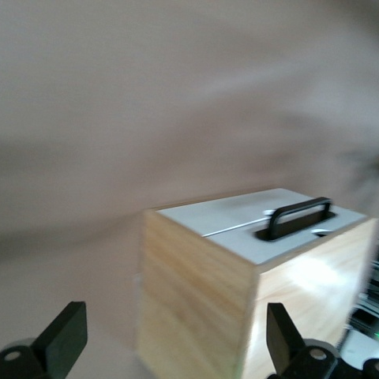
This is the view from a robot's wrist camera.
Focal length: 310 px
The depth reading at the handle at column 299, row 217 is 41.8cm.
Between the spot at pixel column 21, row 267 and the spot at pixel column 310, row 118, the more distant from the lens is the spot at pixel column 310, row 118.
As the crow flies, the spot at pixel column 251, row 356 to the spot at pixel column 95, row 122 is 31.9cm.
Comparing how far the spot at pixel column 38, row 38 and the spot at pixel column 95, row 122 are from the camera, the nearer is the spot at pixel column 38, row 38.
